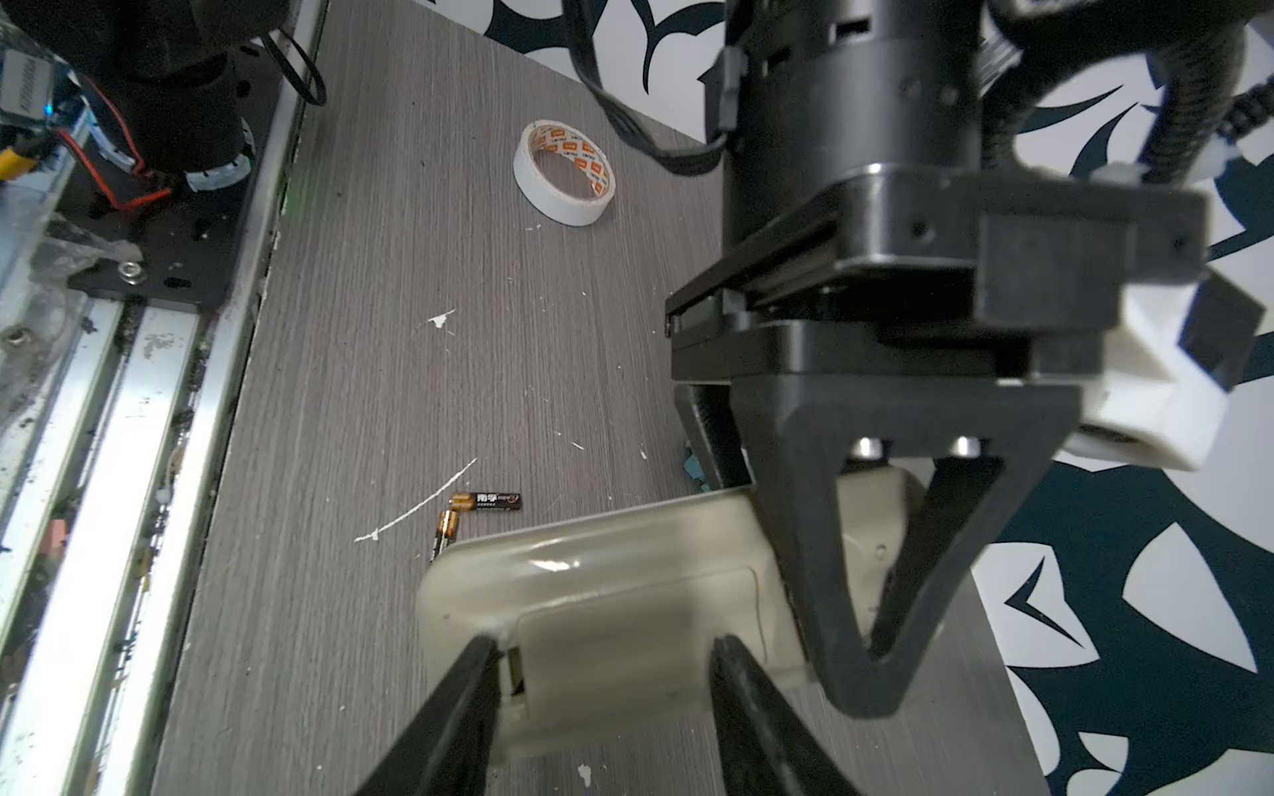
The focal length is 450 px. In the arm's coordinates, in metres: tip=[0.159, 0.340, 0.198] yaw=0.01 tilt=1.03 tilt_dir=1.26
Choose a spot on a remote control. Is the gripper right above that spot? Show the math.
Remote control: at (606, 592)
Spot straight below the gripper: (597, 657)
Error right in the image ~ 0.001 m
Error up in the image ~ 0.012 m
Image right, in the arm's axes = (cos(yaw), sin(yaw)) = (cos(0.01), sin(0.01)) = (1.000, 0.010)
Image up, in the arm's axes = (-sin(yaw), cos(yaw)) = (-0.010, 1.000)
Move = error right * image right + error up * image up = 0.001 * (1.000, 0.010) + 0.012 * (-0.010, 1.000) = (0.001, 0.012) m
Goal = tip + move = (0.159, 0.340) + (0.001, 0.012) = (0.160, 0.352) m
Length of the move = sqrt(0.001**2 + 0.012**2) = 0.012 m
Lined up (within 0.02 m)? 0.012 < 0.02, so yes
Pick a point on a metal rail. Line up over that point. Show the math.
Metal rail: at (173, 385)
Spot straight below the gripper: (597, 657)
Error right in the image ~ -0.152 m
Error up in the image ~ 0.118 m
Image right, in the arm's axes = (cos(yaw), sin(yaw)) = (cos(0.01), sin(0.01)) = (1.000, 0.010)
Image up, in the arm's axes = (-sin(yaw), cos(yaw)) = (-0.010, 1.000)
Move = error right * image right + error up * image up = -0.152 * (1.000, 0.010) + 0.118 * (-0.010, 1.000) = (-0.153, 0.116) m
Goal = tip + move = (0.159, 0.340) + (-0.153, 0.116) = (0.006, 0.456) m
Length of the move = sqrt((-0.153)**2 + 0.116**2) = 0.192 m
Lined up already (within 0.02 m)? 0.192 >= 0.02, so no
